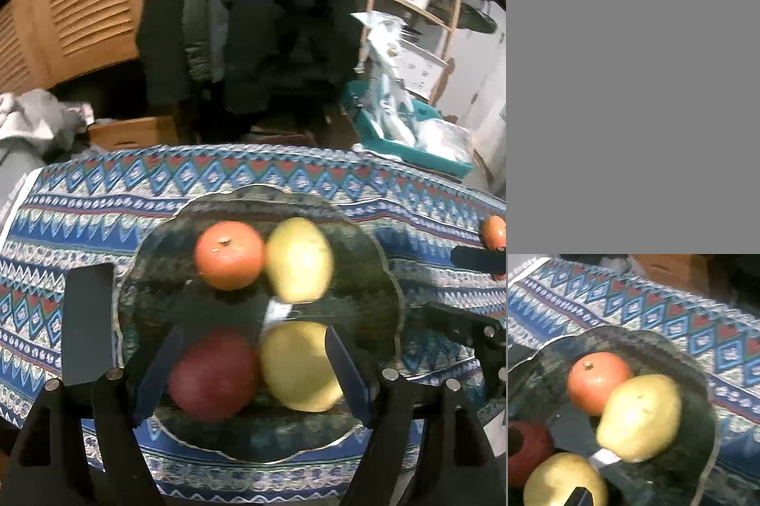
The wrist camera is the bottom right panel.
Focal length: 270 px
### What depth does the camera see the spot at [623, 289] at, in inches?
Depth: 14.5 in.

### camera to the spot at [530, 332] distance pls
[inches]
It's 15.5 in away.

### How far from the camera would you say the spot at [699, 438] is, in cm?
Somewhere near 18.7 cm.

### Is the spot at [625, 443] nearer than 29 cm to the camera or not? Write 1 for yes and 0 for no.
1

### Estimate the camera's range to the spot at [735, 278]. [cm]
Estimated at 73.6 cm.

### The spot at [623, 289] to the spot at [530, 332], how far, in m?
That's roughly 0.156 m.

